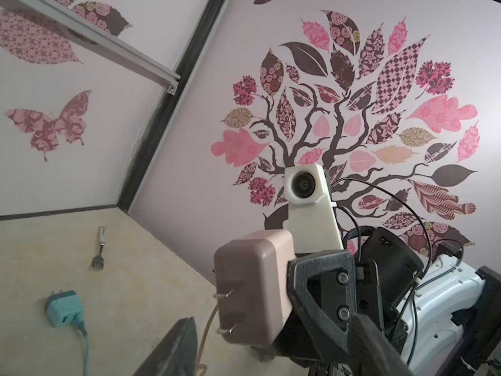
Operator: How far is the plug at (251, 287) beyond where the jaws currently end, along the gripper axis? Reply in plain English.
Robot: 2.2 centimeters or so.
Operator: Please report the left/right offset of the plug at (251, 287) from the gripper. Reply in plain English.
Robot: 0.7 centimeters left, more or less.
